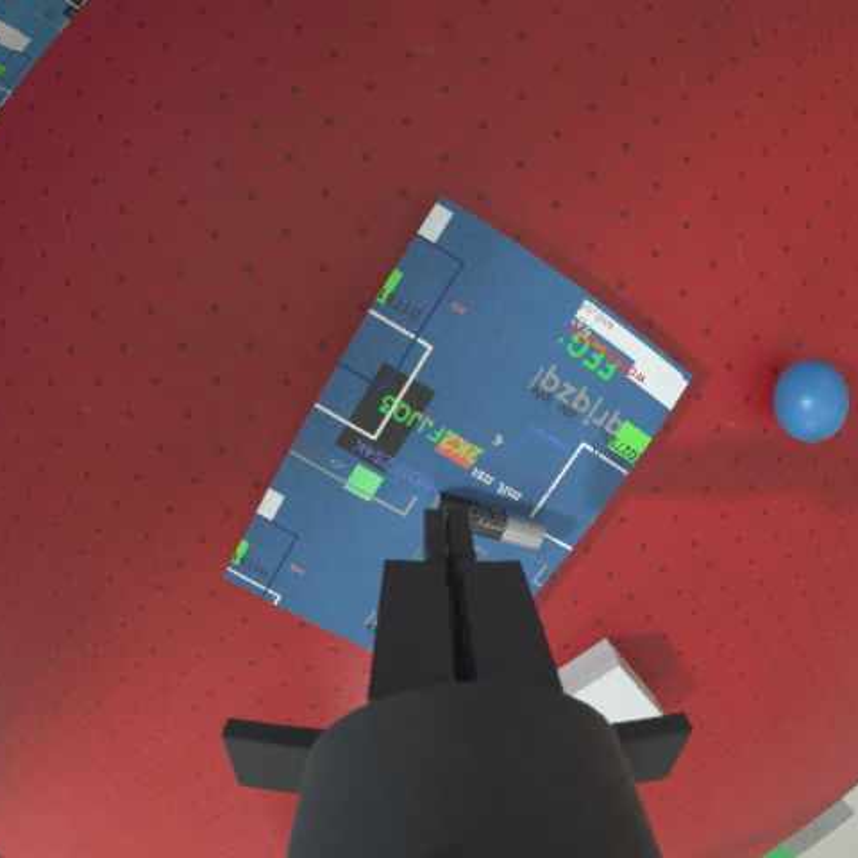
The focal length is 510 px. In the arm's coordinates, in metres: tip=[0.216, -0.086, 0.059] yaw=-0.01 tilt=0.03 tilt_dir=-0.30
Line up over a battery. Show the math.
Battery: pixel (496, 521)
Going straight down, the gripper lands at: (435, 485)
Offset right in the picture ≈ 0.025 m
Offset up in the picture ≈ -0.011 m
Picture right, in the arm's axes = (cos(yaw), sin(yaw)) = (cos(-0.01), sin(-0.01)) = (1.000, -0.010)
Picture up, in the arm's axes = (-sin(yaw), cos(yaw)) = (0.010, 1.000)
Move = offset right × picture right + offset up × picture up = 0.025 × (1.000, -0.010) + (-0.011) × (0.010, 1.000) = (0.025, -0.011) m
New position = tip + move = (0.216, -0.086) + (0.025, -0.011) = (0.241, -0.097) m
Length of the move = √(0.025² + (-0.011)²) = 0.027 m
Already lined up (within 0.02 m)? 0.027 ≥ 0.02, so no
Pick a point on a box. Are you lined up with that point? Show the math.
Box: pixel (608, 685)
Going straight down, the gripper lands at: (435, 485)
Offset right in the picture ≈ 0.101 m
Offset up in the picture ≈ -0.118 m
Picture right, in the arm's axes = (cos(yaw), sin(yaw)) = (cos(-0.01), sin(-0.01)) = (1.000, -0.010)
Picture up, in the arm's axes = (-sin(yaw), cos(yaw)) = (0.010, 1.000)
Move = offset right × picture right + offset up × picture up = 0.101 × (1.000, -0.010) + (-0.118) × (0.010, 1.000) = (0.100, -0.119) m
New position = tip + move = (0.216, -0.086) + (0.100, -0.119) = (0.316, -0.205) m
Length of the move = √(0.100² + (-0.119)²) = 0.155 m
Lined up (within 0.02 m)? 0.155 ≥ 0.02, so no
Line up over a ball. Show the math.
Ball: pixel (810, 401)
Going straight down, the gripper lands at: (435, 485)
Offset right in the picture ≈ 0.178 m
Offset up in the picture ≈ 0.050 m
Picture right, in the arm's axes = (cos(yaw), sin(yaw)) = (cos(-0.01), sin(-0.01)) = (1.000, -0.010)
Picture up, in the arm's axes = (-sin(yaw), cos(yaw)) = (0.010, 1.000)
Move = offset right × picture right + offset up × picture up = 0.178 × (1.000, -0.010) + 0.050 × (0.010, 1.000) = (0.178, 0.048) m
New position = tip + move = (0.216, -0.086) + (0.178, 0.048) = (0.394, -0.038) m
Length of the move = √(0.178² + 0.048²) = 0.184 m
Already lined up (within 0.02 m)? 0.184 ≥ 0.02, so no
